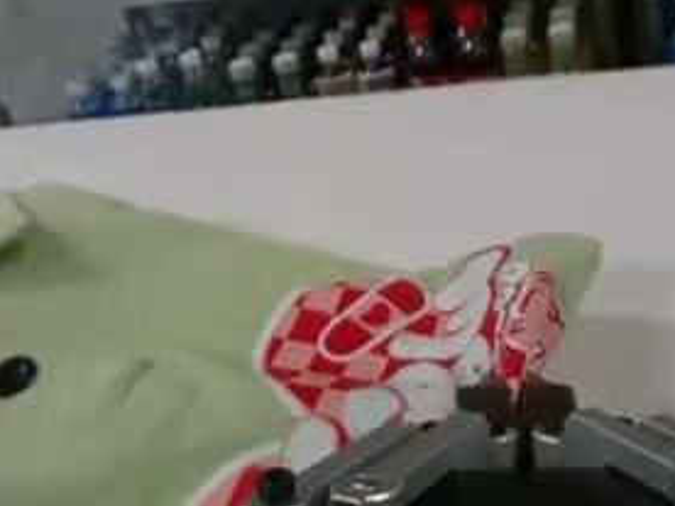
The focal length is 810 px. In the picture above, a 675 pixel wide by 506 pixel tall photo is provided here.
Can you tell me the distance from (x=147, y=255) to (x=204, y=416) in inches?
4.39

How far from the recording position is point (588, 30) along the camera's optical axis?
1.157 meters

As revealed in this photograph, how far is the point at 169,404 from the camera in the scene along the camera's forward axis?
0.951 ft

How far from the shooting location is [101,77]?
57.85 inches

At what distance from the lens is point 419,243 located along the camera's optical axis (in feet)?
1.124

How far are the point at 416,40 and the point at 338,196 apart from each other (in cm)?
87.0

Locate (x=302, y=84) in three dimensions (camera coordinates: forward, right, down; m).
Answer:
(1.295, -0.050, -0.265)

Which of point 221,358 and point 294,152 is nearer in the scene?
point 221,358

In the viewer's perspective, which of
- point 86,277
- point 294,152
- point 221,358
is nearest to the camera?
point 221,358

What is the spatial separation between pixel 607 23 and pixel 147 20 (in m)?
0.955

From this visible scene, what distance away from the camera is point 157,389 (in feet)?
0.974

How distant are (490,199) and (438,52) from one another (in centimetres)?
88.6

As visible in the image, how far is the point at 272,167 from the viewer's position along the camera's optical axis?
43.7 centimetres

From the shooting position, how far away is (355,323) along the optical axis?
0.923ft

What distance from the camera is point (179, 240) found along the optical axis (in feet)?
1.220

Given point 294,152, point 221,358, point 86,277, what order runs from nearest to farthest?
point 221,358 < point 86,277 < point 294,152

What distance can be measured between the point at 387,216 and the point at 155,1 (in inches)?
40.11

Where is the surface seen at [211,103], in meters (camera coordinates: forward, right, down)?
(1.367, -0.196, -0.243)

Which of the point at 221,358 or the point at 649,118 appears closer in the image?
the point at 221,358

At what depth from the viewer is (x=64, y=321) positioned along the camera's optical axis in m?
0.353

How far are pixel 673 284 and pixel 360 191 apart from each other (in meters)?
0.162

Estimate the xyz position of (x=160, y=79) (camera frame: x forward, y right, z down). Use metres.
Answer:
(1.354, -0.273, -0.277)

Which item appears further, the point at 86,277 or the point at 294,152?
the point at 294,152
